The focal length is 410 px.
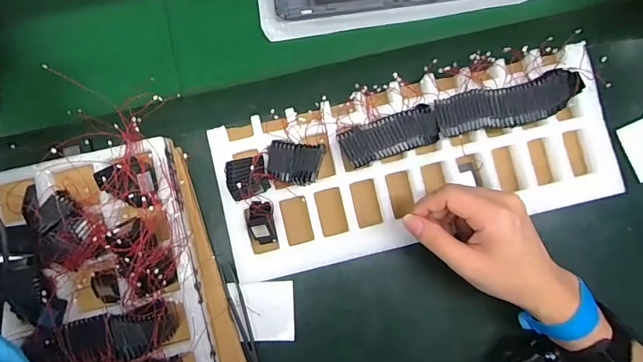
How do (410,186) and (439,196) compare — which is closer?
(439,196)

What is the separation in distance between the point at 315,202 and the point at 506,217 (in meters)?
0.167

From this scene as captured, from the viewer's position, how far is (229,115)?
1.361 feet

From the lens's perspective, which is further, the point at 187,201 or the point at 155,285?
the point at 187,201

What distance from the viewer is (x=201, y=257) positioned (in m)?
0.396

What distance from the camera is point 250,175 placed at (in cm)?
37.1

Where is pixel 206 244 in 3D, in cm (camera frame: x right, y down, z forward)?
(-11.5, 6.4, 39.9)

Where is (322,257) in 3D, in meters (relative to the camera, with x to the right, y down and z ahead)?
(0.000, 0.072, 0.384)

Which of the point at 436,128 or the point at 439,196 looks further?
the point at 436,128

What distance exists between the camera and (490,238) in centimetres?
32.8

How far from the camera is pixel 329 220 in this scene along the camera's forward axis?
0.401m

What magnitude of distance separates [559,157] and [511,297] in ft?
0.495

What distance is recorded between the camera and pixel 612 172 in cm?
40.4

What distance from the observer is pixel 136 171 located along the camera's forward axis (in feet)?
1.156

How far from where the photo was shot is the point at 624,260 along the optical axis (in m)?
0.419

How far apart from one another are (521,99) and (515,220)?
0.122 metres

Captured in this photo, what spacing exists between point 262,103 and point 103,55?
0.603ft

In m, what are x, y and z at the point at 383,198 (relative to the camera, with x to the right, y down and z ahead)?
(0.058, 0.017, 0.397)

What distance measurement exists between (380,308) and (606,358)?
184 mm

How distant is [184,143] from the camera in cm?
40.7

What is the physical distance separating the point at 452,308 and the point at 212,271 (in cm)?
24.0
